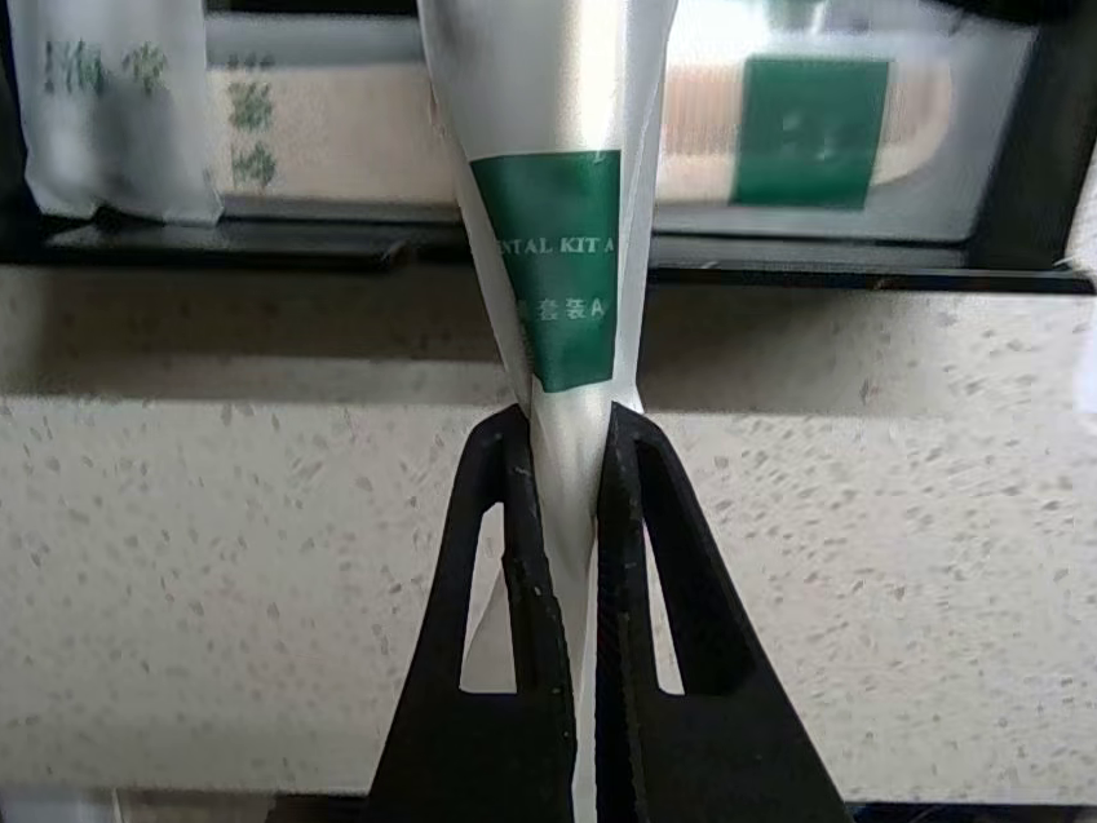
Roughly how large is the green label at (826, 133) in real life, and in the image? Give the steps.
True size ≈ 2.8 cm
Edge pixels: (740, 125), (879, 139)
Size in pixels = √((879 − 740)² + (139 − 125)²) = 140 px
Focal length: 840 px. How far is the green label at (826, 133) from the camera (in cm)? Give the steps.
Distance from the camera = focal length × true size / size in pixels = 840 × 2.8 / 140 = 16.8 cm
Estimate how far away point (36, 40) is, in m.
0.15
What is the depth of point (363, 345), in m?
0.21
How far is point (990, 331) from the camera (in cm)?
21.2
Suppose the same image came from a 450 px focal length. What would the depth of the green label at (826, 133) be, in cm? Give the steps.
Distance from the camera = focal length × true size / size in pixels = 450 × 2.8 / 140 = 9.0 cm
